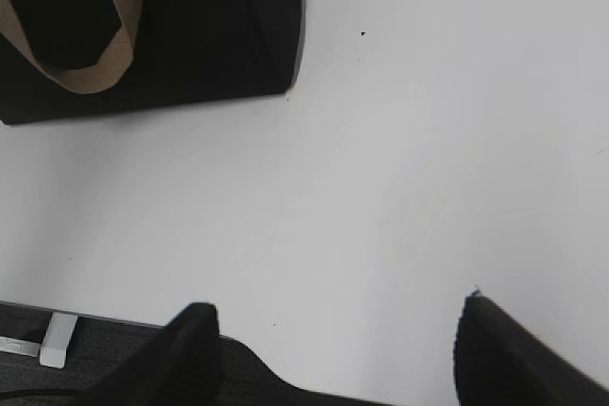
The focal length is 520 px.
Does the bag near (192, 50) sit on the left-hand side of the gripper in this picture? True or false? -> True
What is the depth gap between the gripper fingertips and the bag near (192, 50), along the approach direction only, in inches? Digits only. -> 10.9
